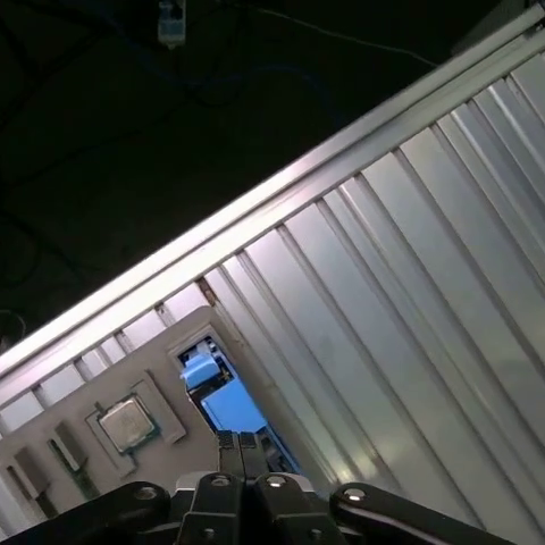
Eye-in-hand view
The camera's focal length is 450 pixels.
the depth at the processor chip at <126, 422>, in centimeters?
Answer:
34.3 centimeters.
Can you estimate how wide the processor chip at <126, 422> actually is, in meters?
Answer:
0.033 meters.
